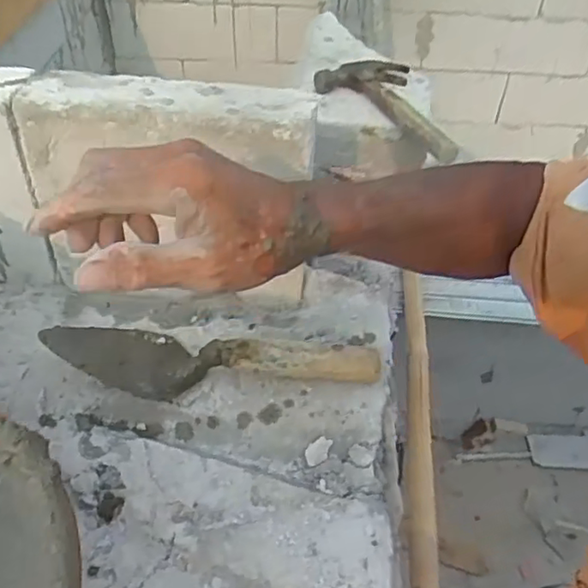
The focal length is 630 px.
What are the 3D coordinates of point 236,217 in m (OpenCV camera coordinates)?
(-0.028, -0.037, 0.304)

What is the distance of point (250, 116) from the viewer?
0.49 meters

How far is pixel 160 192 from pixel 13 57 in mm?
1999

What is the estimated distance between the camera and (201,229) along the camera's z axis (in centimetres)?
30.4

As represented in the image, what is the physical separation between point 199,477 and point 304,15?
2.40 m

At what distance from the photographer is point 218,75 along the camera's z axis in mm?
2612

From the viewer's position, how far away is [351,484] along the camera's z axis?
1.597 ft

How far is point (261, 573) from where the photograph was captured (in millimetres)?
431

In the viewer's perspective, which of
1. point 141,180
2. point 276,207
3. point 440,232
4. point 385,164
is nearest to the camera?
point 141,180

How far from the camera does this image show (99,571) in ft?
1.41

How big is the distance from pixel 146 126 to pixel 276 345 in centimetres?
20.4

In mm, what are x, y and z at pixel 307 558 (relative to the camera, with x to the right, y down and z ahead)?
(9, 184, 436)

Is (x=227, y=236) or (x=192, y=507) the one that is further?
(x=192, y=507)

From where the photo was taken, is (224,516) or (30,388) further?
(30,388)

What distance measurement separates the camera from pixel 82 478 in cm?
47.7

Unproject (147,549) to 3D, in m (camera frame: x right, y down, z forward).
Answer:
(-0.105, 0.183, 0.447)

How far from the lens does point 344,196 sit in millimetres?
346

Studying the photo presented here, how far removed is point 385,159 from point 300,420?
1.626 feet

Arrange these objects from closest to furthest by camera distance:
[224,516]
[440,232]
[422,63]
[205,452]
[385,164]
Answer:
[440,232]
[224,516]
[205,452]
[385,164]
[422,63]

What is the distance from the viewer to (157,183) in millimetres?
291

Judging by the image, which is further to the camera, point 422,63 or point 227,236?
point 422,63

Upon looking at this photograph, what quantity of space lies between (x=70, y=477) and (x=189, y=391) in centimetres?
11.3

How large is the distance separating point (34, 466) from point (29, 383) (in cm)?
26.6
